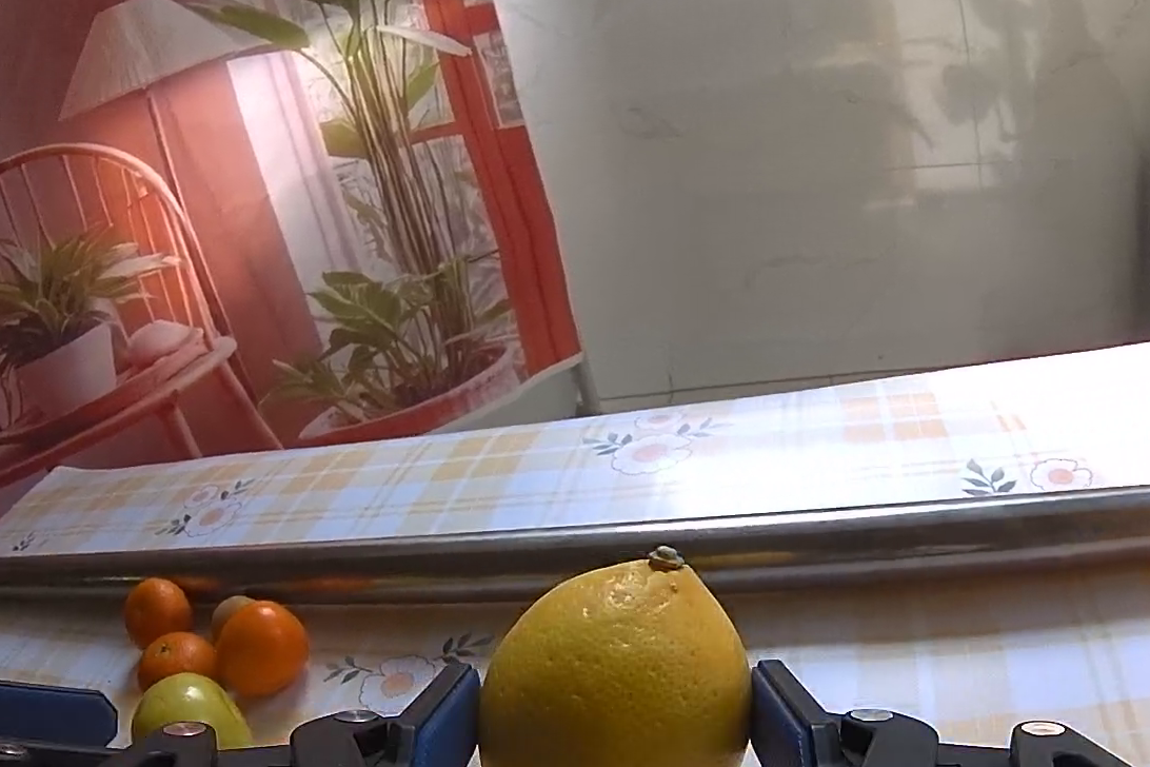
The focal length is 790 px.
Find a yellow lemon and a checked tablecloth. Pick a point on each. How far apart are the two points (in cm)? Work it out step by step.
Yellow lemon: pixel (617, 708), depth ~ 12.0 cm
Checked tablecloth: pixel (1126, 708), depth ~ 19.0 cm
Gap in the image plane ~ 15.3 cm
Depth gap = 19.0 - 12.0 = 7.0 cm
Straight-line distance = sqrt(gap in the image plane**2 + depth gap**2) = sqrt(15.3**2 + 7.0**2) = 16.8 cm
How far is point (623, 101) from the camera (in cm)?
116.2
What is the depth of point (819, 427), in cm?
36.3
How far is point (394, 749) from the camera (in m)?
0.100
